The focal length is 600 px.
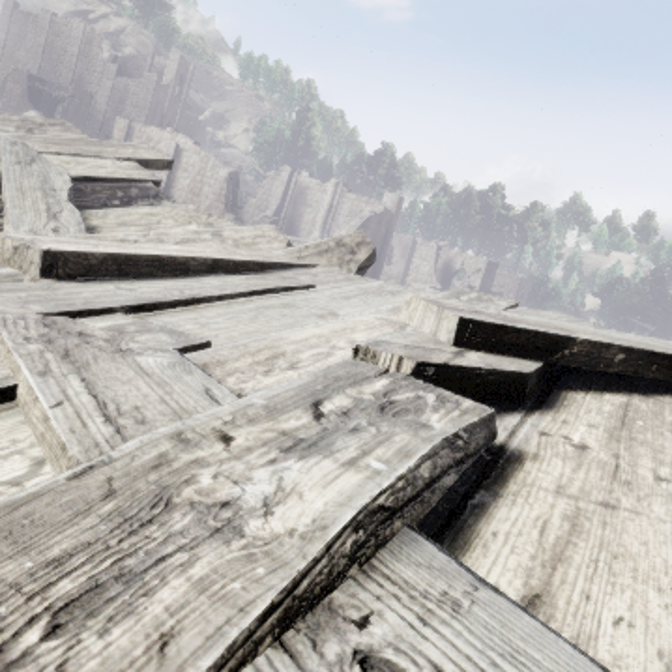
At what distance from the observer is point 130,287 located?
3298 millimetres

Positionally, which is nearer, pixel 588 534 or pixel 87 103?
pixel 588 534

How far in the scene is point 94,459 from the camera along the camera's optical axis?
50.7 inches

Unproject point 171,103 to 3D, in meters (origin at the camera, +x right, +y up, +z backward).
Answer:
(-20.49, 28.91, -70.30)

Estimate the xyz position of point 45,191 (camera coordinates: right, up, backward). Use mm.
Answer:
(-2548, 1278, -5078)

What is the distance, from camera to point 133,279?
3569 mm

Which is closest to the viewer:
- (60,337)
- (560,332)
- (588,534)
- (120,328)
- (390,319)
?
(588,534)

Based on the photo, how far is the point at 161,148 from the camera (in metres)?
42.2

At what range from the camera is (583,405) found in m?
2.76

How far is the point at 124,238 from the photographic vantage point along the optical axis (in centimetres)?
495

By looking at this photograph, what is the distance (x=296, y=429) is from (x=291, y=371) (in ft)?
2.67

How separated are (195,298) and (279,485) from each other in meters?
2.24

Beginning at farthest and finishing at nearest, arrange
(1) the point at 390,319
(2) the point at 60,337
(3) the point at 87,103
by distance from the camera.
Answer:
(3) the point at 87,103 → (1) the point at 390,319 → (2) the point at 60,337

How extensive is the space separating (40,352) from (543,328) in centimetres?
219

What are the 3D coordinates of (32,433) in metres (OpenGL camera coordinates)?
(-0.81, -0.25, -1.65)

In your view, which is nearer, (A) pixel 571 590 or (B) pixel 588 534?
(A) pixel 571 590

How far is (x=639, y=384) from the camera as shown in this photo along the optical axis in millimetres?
3300

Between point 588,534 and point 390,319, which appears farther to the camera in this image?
point 390,319

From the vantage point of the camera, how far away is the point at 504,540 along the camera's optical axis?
1.56 metres

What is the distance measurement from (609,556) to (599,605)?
22cm

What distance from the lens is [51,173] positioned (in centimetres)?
541

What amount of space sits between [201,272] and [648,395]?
2848mm

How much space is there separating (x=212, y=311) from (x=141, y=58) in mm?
82977
